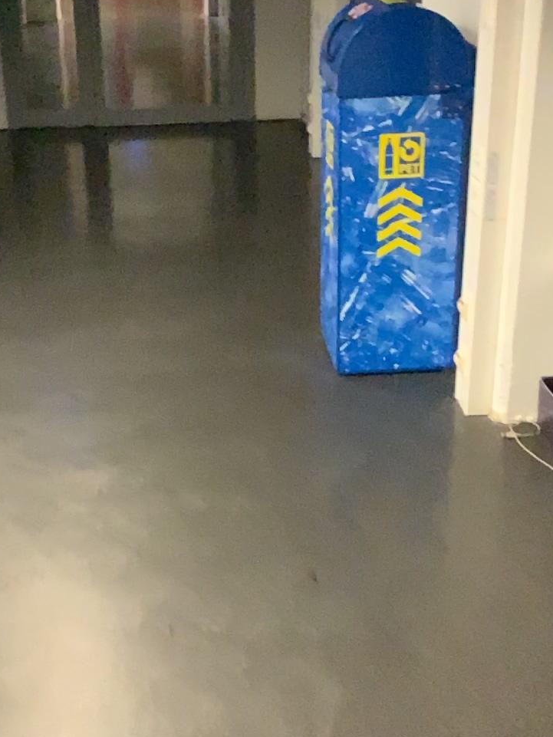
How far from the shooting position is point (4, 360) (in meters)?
3.87

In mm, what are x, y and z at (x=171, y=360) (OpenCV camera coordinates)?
(-332, -24, 3860)

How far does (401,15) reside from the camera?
11.4 ft

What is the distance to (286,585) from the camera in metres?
2.68

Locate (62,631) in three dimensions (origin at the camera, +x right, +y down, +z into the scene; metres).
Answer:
(-0.44, 0.54, 2.52)

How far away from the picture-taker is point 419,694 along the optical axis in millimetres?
2333

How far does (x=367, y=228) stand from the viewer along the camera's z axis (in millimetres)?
3596

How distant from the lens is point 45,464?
10.5ft

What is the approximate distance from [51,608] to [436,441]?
1219mm

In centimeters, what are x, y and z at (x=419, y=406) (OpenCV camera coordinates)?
(41, 11, 356)

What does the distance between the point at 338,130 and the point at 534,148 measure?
644 millimetres

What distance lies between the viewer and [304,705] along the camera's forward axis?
230 centimetres

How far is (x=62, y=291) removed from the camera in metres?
4.48

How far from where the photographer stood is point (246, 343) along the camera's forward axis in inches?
157
